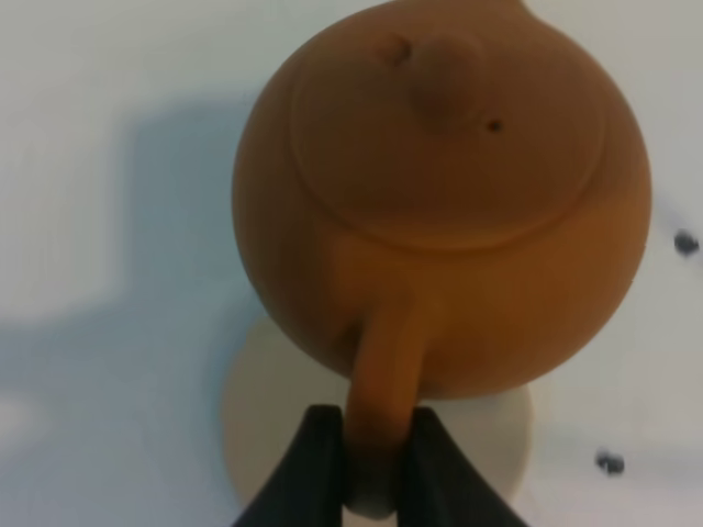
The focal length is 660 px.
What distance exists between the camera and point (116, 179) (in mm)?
261

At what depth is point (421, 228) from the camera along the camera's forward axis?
0.394ft

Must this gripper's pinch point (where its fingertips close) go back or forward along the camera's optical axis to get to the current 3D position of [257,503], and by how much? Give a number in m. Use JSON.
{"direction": "back", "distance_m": 0.036}

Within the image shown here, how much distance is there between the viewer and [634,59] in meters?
0.279

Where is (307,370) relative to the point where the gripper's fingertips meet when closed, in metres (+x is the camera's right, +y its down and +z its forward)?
(-0.022, 0.007, 0.117)

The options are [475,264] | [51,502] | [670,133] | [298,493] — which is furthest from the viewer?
[670,133]

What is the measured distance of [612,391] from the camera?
24.4 centimetres

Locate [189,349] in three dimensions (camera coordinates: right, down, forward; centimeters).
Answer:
(-6.1, 3.0, 24.4)

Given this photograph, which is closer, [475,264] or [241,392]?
[475,264]

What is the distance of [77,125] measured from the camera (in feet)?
0.872

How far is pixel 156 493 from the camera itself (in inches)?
9.13

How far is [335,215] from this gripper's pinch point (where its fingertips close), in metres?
0.041

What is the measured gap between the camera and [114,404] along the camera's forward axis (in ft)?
0.784

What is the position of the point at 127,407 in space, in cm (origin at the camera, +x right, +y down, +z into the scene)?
(-8.2, 5.0, 23.9)

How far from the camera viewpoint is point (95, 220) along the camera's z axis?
256 millimetres

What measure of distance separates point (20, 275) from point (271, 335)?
9.7cm

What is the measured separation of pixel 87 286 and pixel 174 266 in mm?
32

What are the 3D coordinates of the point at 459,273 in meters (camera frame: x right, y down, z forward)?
(0.018, 0.001, 0.119)

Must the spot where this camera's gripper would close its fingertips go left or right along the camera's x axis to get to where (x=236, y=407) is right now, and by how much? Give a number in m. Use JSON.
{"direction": "left", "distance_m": 0.046}

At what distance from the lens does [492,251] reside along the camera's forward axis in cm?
12.0

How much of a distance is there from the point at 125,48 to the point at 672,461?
262 mm

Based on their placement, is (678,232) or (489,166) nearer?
(489,166)

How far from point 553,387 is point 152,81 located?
0.196 meters

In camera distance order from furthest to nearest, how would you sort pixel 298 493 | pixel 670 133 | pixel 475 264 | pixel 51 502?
1. pixel 670 133
2. pixel 51 502
3. pixel 475 264
4. pixel 298 493

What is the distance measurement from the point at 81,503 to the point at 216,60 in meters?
0.175
